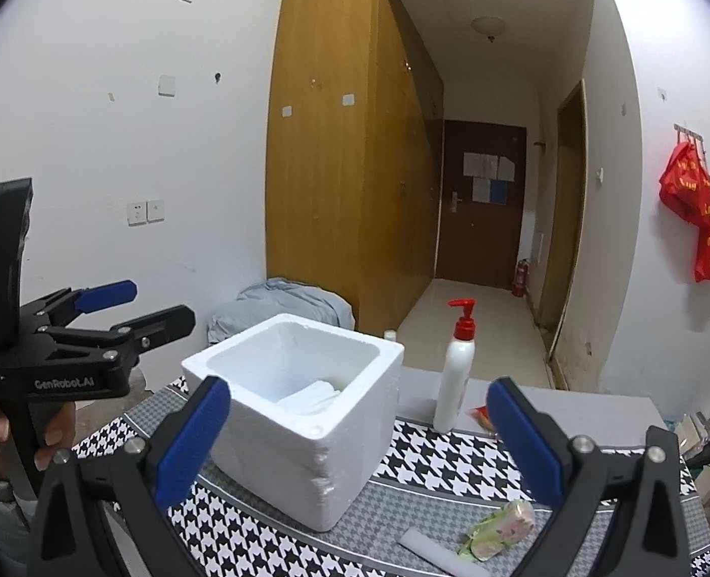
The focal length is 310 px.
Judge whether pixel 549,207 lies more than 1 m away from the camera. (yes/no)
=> Yes
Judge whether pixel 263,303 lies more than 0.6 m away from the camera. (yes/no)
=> Yes
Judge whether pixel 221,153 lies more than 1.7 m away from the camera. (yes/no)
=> No
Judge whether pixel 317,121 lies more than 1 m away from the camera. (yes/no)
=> Yes
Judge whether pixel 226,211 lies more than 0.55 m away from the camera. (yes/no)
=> Yes
